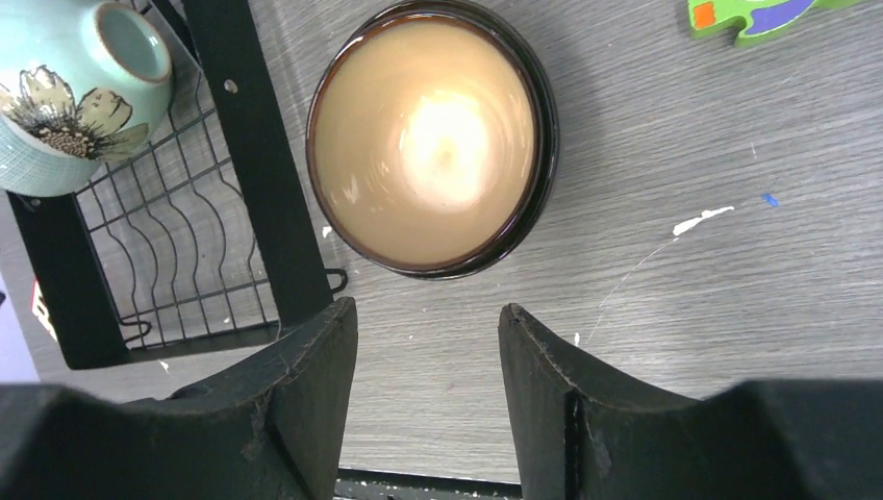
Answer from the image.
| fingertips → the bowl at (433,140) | 0.122 meters |
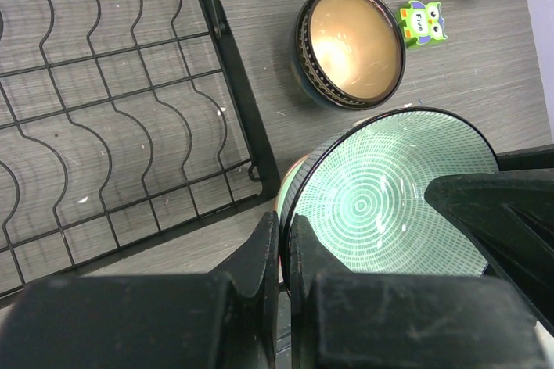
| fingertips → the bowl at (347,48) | 0.280 meters |
